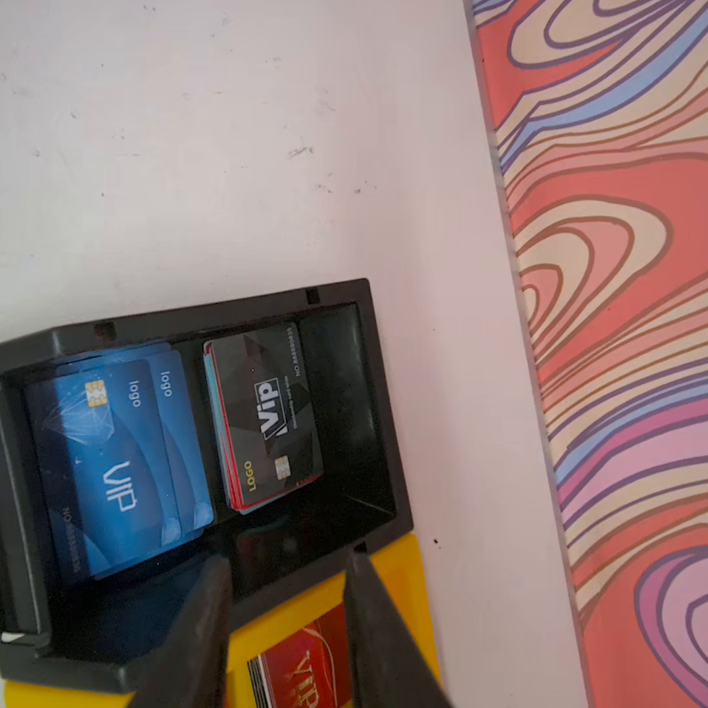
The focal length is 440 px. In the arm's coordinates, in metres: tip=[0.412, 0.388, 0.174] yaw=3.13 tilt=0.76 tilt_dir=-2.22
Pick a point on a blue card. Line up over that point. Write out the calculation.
Blue card: at (167, 361)
Going straight down, the gripper lands at: (144, 474)
Gap right in the image: about 0.009 m
Gap up in the image: about 0.051 m
Image right, in the arm's axes = (cos(yaw), sin(yaw)) = (cos(3.13), sin(3.13)) = (-1.000, 0.012)
Image up, in the arm's axes = (-sin(yaw), cos(yaw)) = (-0.012, -1.000)
Move = gap right * image right + gap up * image up = 0.009 * (-1.000, 0.012) + 0.051 * (-0.012, -1.000) = (-0.010, -0.051) m
New position = tip + move = (0.412, 0.388) + (-0.010, -0.051) = (0.402, 0.337) m
Length of the move = sqrt((-0.010)^2 + (-0.051)^2) = 0.052 m
Lined up already (within 0.02 m)? 0.052 >= 0.02, so no
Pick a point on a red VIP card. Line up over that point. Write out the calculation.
Red VIP card: at (298, 674)
Going straight down, the gripper lands at: (144, 474)
Gap right in the image: about 0.087 m
Gap up in the image: about -0.108 m
Image right, in the arm's axes = (cos(yaw), sin(yaw)) = (cos(3.13), sin(3.13)) = (-1.000, 0.012)
Image up, in the arm's axes = (-sin(yaw), cos(yaw)) = (-0.012, -1.000)
Move = gap right * image right + gap up * image up = 0.087 * (-1.000, 0.012) + (-0.108) * (-0.012, -1.000) = (-0.086, 0.109) m
New position = tip + move = (0.412, 0.388) + (-0.086, 0.109) = (0.326, 0.497) m
Length of the move = sqrt((-0.086)^2 + 0.109^2) = 0.139 m
Lined up already (within 0.02 m)? 0.139 >= 0.02, so no
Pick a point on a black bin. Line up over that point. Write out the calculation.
Black bin: at (79, 636)
Going straight down, the gripper lands at: (144, 474)
Gap right in the image: about -0.027 m
Gap up in the image: about -0.050 m
Image right, in the arm's axes = (cos(yaw), sin(yaw)) = (cos(3.13), sin(3.13)) = (-1.000, 0.012)
Image up, in the arm's axes = (-sin(yaw), cos(yaw)) = (-0.012, -1.000)
Move = gap right * image right + gap up * image up = -0.027 * (-1.000, 0.012) + (-0.050) * (-0.012, -1.000) = (0.028, 0.050) m
New position = tip + move = (0.412, 0.388) + (0.028, 0.050) = (0.440, 0.438) m
Length of the move = sqrt(0.028^2 + 0.050^2) = 0.057 m
Lined up already (within 0.02 m)? 0.057 >= 0.02, so no
